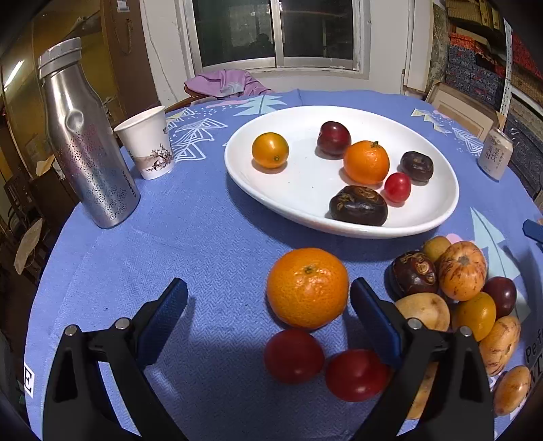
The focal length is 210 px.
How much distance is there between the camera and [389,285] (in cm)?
12.8

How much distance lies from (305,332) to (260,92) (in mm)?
958

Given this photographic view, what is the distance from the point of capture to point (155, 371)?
0.311 ft

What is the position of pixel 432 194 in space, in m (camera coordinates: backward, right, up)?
(-0.163, 0.169, 0.030)

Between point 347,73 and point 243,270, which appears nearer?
point 243,270

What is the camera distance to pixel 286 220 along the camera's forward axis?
0.176 meters

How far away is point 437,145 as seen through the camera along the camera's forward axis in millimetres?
269

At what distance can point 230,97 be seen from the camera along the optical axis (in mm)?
856

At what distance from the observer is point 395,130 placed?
0.239 meters

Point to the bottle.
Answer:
(85, 142)

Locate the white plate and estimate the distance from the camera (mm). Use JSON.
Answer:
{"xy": [305, 190], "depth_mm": 189}

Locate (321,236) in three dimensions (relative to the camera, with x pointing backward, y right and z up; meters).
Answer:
(-0.162, 0.042, -0.010)

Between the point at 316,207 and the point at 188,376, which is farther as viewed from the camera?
the point at 316,207

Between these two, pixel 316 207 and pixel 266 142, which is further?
pixel 266 142

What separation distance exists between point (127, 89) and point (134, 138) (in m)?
0.955

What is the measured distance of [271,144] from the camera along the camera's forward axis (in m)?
0.194

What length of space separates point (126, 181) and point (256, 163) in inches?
5.82

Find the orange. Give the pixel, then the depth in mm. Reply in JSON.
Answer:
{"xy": [307, 287], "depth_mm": 96}

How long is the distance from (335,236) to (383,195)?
0.223 feet

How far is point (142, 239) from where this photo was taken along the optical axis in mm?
173
